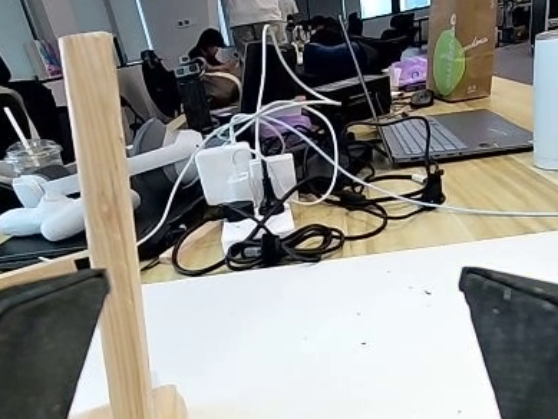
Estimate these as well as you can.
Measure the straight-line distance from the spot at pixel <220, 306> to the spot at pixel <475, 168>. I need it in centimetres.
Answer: 46.5
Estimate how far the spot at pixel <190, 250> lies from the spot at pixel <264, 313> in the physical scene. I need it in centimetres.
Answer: 20.3
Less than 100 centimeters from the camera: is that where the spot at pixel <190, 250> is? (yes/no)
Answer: yes
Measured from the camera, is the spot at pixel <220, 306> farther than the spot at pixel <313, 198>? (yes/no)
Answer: no
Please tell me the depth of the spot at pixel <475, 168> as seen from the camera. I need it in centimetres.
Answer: 66.8
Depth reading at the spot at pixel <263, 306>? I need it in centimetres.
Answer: 39.5
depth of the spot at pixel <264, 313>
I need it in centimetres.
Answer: 38.4
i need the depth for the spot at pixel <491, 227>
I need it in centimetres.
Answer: 48.3
